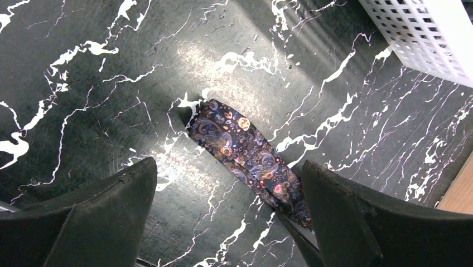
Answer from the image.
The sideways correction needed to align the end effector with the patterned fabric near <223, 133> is 0.5 cm left.
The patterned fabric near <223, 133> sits 20.9 cm from the camera.
